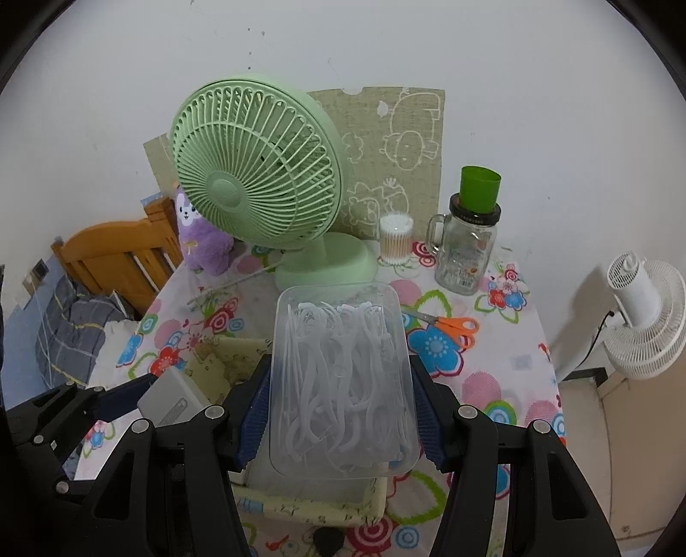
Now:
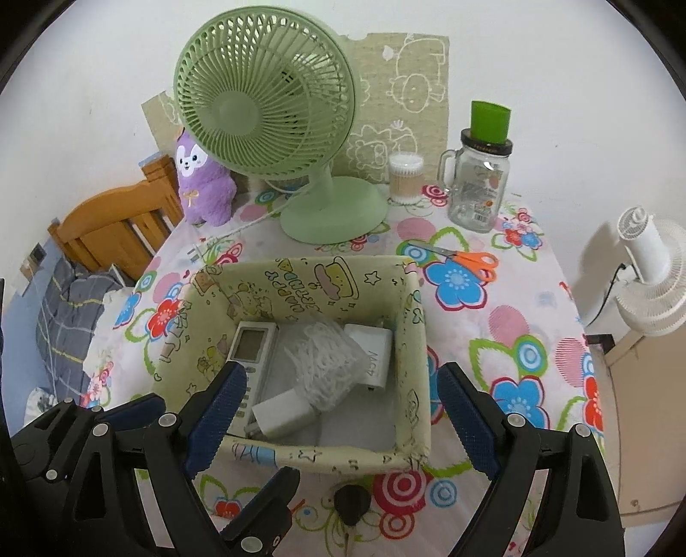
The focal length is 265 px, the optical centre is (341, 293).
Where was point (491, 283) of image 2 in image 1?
[469, 349]
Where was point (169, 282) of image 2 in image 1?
[170, 329]
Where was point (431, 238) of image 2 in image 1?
[415, 302]
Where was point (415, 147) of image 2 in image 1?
[406, 204]
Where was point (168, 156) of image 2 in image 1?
[169, 198]
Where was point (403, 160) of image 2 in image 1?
[393, 223]
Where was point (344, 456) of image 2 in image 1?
[316, 512]
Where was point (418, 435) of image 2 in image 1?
[374, 502]
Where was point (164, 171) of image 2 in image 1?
[165, 213]
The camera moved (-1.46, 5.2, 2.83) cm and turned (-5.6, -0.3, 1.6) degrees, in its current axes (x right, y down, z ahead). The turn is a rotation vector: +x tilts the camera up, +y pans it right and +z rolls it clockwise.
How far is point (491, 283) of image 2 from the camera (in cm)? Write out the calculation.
In image 1: (469, 349)
Lens distortion: too large to triangulate
Depth by eye ≈ 29.5 cm
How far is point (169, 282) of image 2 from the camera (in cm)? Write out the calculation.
In image 1: (170, 329)
Lens distortion: too large to triangulate
Depth by eye ≈ 37.9 cm
